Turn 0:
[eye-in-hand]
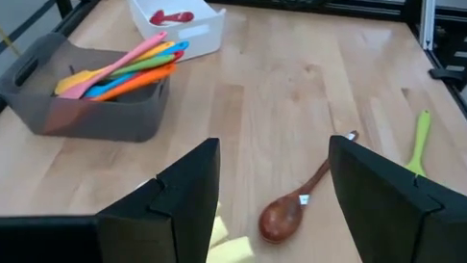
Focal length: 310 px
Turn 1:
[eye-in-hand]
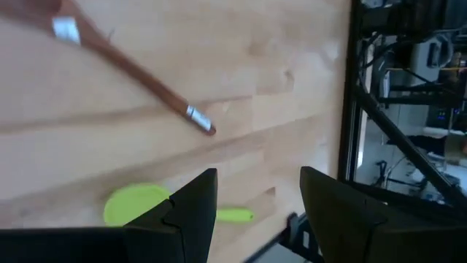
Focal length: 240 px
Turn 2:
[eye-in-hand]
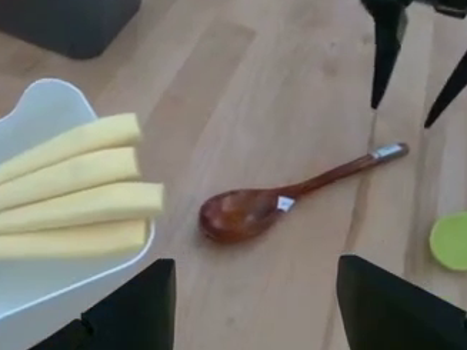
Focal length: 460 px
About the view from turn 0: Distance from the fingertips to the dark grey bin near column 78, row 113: 0.347 m.
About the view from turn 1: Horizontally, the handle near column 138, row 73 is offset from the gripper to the left.
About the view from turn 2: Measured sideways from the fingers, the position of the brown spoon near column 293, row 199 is 0.052 m to the right.
